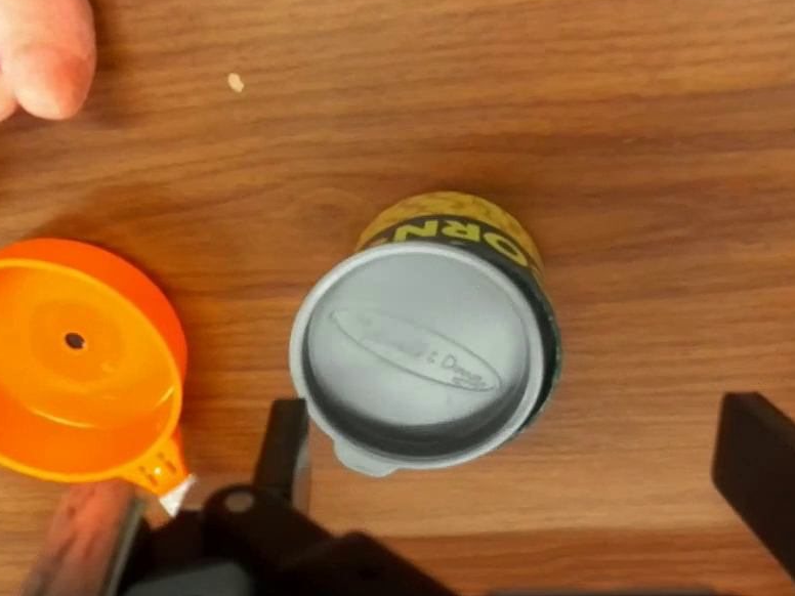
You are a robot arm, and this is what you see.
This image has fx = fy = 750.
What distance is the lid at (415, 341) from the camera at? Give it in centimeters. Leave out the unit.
19.8
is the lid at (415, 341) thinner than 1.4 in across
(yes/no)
No
